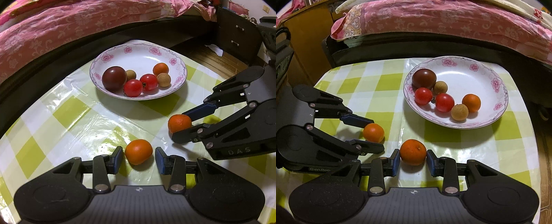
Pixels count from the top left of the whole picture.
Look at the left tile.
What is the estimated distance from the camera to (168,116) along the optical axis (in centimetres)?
20.0

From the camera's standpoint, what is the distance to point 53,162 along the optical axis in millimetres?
147

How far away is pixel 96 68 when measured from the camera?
22.6 centimetres

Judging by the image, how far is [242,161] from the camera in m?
0.15

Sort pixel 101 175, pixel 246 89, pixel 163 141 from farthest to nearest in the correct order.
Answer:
pixel 163 141
pixel 246 89
pixel 101 175

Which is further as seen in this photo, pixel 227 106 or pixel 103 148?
pixel 227 106

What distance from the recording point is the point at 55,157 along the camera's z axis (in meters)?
0.15

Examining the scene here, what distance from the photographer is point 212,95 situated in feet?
0.49

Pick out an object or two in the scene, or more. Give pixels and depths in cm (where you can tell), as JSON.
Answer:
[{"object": "pink floral cover", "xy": [51, 31], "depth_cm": 16.5}, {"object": "dark tomato", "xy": [114, 78], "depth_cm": 18.6}, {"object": "small orange", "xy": [161, 69], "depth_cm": 21.8}, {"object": "smooth orange fruit", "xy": [138, 152], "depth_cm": 14.1}, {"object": "dark drawer cabinet", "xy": [238, 38]}]

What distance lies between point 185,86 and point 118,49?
17.3 centimetres

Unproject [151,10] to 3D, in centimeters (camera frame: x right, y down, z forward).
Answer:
(4.2, -36.9, 31.5)

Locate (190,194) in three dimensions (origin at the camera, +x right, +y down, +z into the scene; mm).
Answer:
(24, 36, 50)

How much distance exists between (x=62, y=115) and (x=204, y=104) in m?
0.22

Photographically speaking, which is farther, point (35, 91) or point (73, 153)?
point (35, 91)

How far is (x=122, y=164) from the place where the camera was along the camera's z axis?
0.16m

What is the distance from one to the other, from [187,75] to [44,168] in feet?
1.05

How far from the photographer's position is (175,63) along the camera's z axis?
242 mm

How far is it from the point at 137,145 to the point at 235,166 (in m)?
0.16
